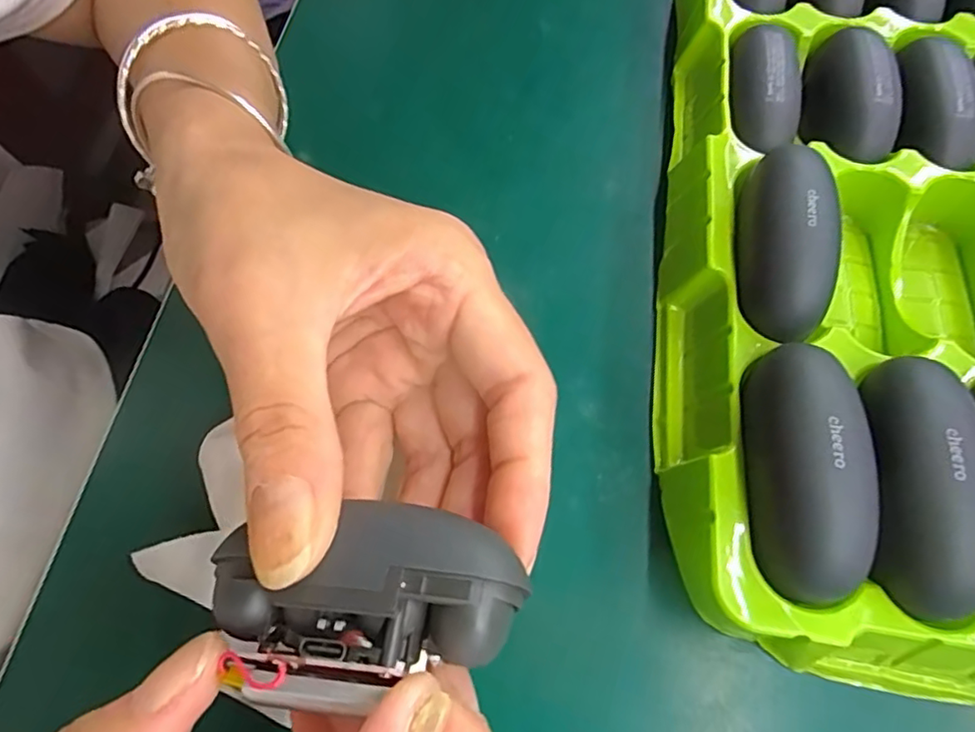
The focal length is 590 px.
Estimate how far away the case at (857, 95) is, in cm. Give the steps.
Opposite edges: (854, 27), (854, 162)
Physical span ~ 5.0 cm
Apparent span = 162 - 27 = 135 px
Distance = focal length * physical span / apparent span = 590 * 5.0 / 135 = 21.9 cm
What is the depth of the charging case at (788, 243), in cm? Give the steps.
Opposite edges: (788, 144), (788, 343)
Physical span ~ 6.1 cm
Apparent span = 343 - 144 = 199 px
Distance = focal length * physical span / apparent span = 590 * 6.1 / 199 = 18.1 cm
